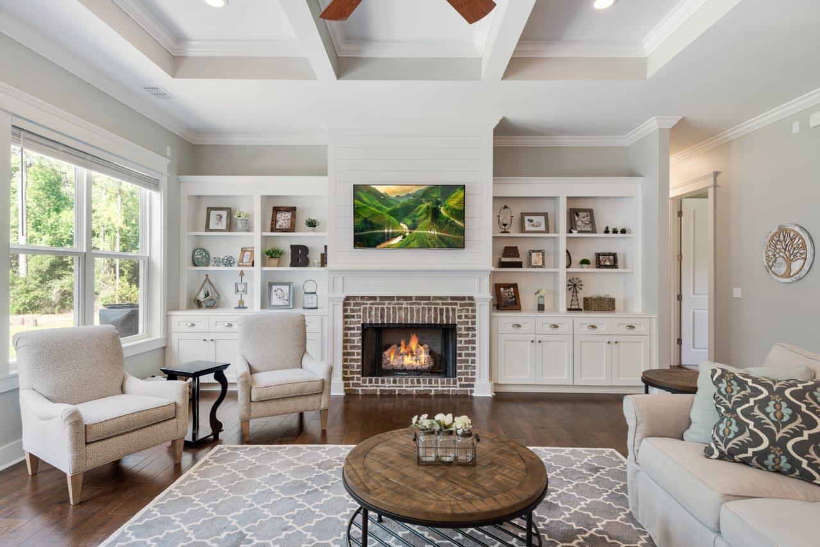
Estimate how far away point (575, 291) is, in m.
5.20
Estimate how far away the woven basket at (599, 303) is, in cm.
504.3
